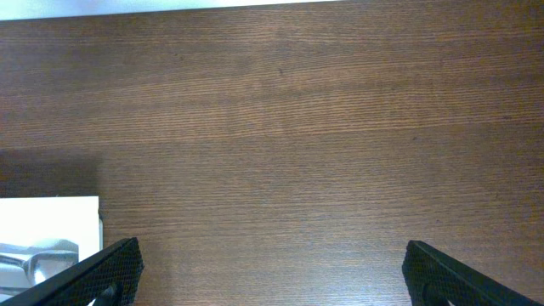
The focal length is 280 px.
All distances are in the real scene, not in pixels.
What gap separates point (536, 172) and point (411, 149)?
0.434 feet

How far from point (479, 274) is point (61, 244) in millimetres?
352

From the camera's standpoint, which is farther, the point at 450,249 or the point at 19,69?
the point at 19,69

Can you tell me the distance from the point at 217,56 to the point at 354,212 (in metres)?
0.226

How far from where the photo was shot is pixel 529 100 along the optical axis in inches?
11.63

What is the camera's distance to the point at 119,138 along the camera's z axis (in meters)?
0.303

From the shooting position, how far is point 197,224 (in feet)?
0.960

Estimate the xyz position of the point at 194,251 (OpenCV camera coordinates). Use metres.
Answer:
(-0.080, 0.105, 0.290)

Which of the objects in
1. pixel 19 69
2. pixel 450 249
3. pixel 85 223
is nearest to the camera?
pixel 85 223

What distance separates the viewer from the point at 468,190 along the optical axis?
28.9 cm

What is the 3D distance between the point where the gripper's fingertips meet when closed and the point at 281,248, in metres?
0.205

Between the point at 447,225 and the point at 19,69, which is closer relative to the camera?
the point at 447,225

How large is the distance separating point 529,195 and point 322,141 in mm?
223

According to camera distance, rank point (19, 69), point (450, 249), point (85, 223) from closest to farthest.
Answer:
point (85, 223) < point (450, 249) < point (19, 69)

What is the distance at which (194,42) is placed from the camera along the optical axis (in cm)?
31.0

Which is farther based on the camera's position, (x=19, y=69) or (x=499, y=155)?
(x=19, y=69)

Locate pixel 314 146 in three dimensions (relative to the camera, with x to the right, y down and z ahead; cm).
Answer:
(4.9, -0.6, 29.7)

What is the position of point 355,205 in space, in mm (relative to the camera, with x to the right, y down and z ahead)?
(91, 56, 290)

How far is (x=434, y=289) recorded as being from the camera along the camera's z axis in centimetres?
7.7

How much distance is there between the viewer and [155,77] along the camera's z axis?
1.009ft

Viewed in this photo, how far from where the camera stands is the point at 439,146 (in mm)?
294

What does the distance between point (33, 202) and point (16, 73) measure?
16.7 cm

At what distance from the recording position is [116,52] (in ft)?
1.021

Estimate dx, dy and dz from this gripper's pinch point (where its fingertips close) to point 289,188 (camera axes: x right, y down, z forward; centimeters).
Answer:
(2.1, 0.4, 19.9)

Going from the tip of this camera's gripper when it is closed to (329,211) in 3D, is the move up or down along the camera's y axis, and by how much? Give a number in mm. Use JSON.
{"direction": "down", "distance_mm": 28}

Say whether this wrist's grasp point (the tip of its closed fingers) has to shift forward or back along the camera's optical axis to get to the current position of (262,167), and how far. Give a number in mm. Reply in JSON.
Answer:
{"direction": "forward", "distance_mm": 201}

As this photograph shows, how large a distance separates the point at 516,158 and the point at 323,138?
0.206m
